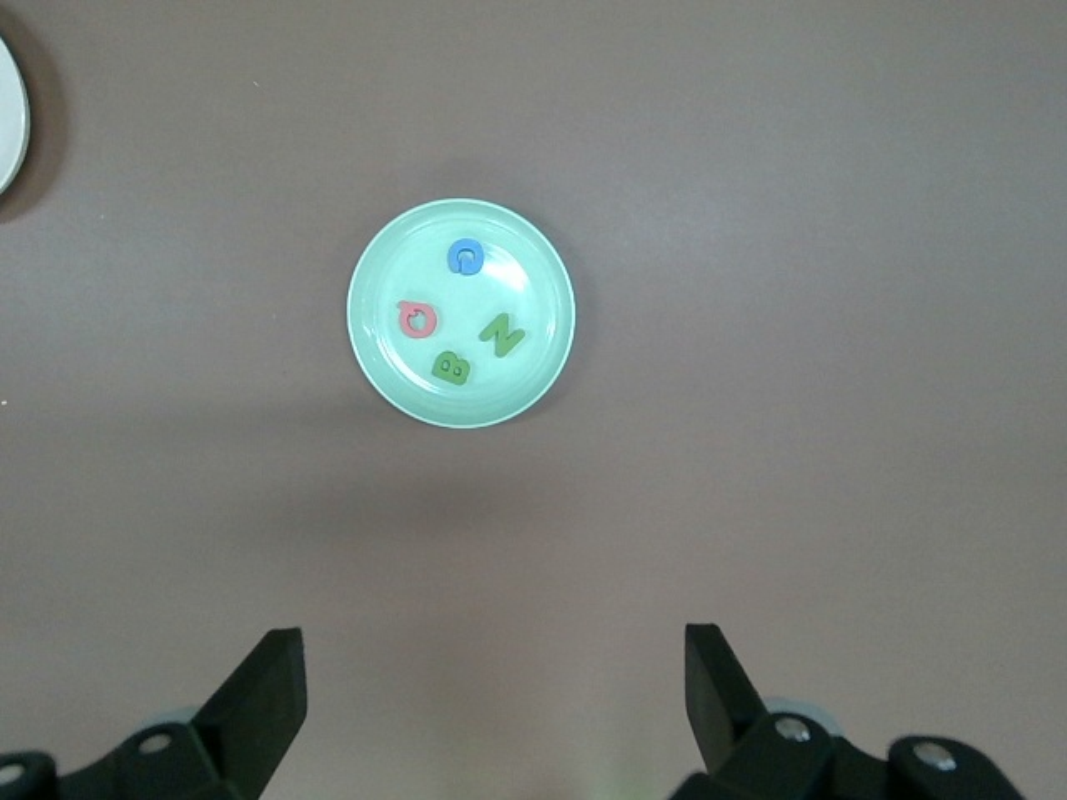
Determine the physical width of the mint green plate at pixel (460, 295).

I'd put it at 20 centimeters.

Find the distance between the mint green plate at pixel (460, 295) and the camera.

About 58 centimeters.

